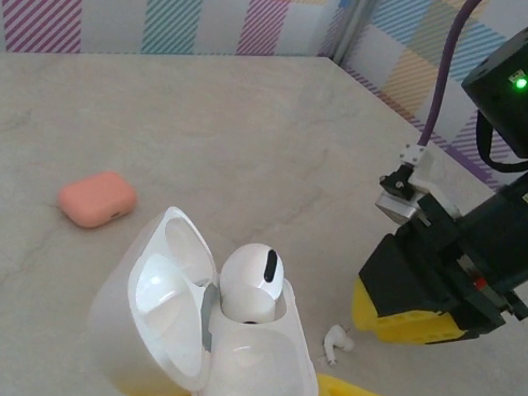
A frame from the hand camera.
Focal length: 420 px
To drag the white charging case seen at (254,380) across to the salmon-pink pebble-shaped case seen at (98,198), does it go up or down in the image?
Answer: up
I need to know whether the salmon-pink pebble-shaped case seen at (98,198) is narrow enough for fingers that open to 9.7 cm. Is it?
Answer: yes
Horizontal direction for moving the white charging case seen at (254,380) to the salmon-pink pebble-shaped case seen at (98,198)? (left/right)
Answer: left
